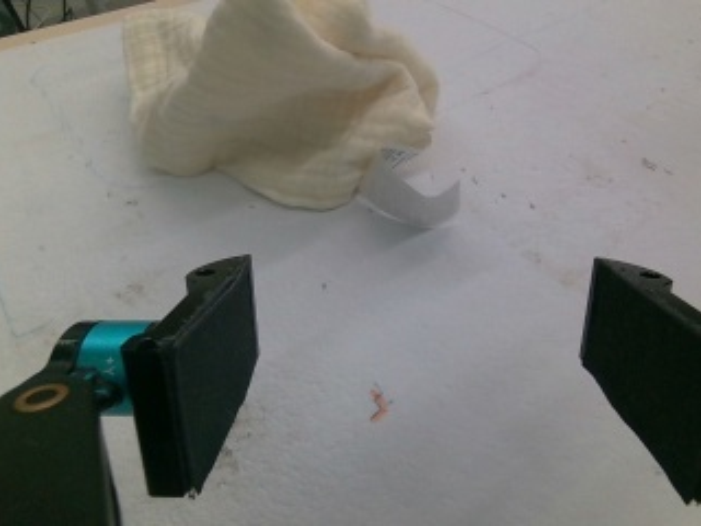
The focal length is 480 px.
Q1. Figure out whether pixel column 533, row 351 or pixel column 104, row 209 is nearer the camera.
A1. pixel column 533, row 351

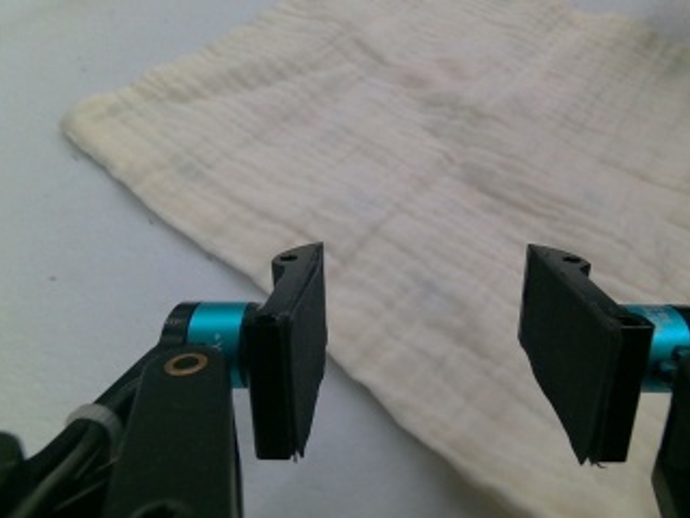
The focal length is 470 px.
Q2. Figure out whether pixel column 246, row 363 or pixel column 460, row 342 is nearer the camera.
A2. pixel column 246, row 363

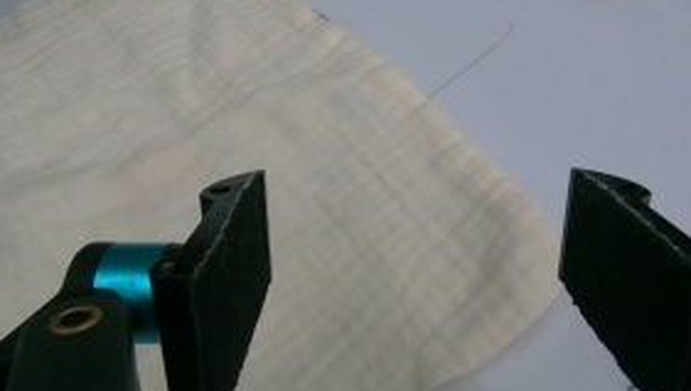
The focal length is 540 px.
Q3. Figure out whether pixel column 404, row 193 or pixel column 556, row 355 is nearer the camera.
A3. pixel column 556, row 355

